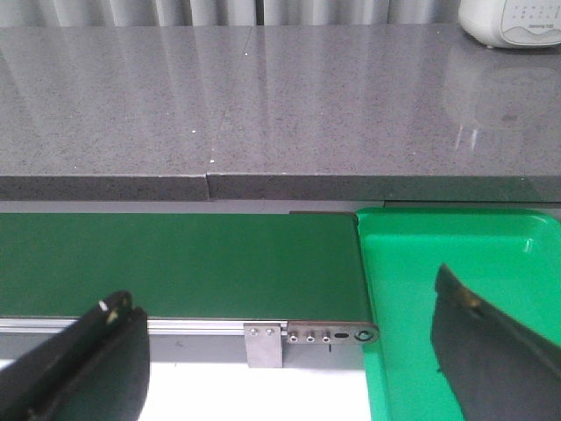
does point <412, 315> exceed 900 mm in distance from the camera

No.

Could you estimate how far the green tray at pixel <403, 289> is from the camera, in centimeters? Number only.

49.8

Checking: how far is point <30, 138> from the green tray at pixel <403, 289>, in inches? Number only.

21.0

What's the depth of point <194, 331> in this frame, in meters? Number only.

0.390

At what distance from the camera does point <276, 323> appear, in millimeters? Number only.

385

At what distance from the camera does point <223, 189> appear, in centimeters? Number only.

53.8

